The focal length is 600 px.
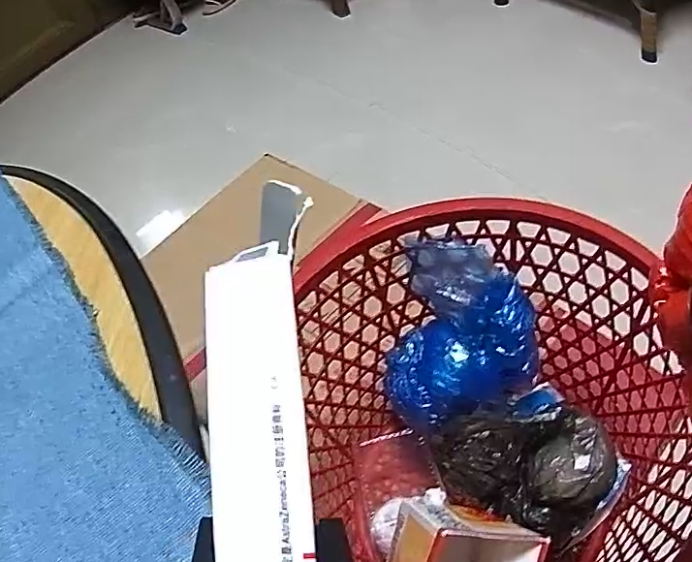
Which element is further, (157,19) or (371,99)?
(157,19)

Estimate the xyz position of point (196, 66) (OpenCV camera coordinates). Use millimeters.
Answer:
(-458, -711, 1808)

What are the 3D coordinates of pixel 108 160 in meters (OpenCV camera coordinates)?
(-0.661, -0.363, 1.582)

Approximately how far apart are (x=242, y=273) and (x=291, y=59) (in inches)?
67.08

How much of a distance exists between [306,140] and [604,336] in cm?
114.9

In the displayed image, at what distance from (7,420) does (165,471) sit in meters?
0.10

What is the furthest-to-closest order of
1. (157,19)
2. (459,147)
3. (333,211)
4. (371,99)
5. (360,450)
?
(157,19) → (371,99) → (459,147) → (333,211) → (360,450)

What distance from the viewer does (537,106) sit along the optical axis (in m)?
1.29

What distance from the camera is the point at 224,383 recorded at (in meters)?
0.09

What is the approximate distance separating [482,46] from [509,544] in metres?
1.50

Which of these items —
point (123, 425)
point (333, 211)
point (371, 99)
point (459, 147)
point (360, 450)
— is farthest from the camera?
point (371, 99)

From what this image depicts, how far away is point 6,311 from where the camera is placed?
0.953 feet

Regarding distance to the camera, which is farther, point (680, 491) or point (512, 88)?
point (512, 88)

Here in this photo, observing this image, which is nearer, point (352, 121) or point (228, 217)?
point (228, 217)

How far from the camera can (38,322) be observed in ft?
0.91

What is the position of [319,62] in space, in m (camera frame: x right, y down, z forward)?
(-0.059, -0.624, 1.616)

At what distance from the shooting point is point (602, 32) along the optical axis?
4.747 feet

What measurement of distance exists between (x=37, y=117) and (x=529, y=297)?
210.6 cm

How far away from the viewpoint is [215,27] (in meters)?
1.97

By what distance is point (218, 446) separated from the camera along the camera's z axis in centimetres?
8.7

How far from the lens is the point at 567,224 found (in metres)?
0.31

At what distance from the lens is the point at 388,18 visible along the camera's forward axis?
1.70 metres

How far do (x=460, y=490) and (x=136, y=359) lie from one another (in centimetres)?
18.2
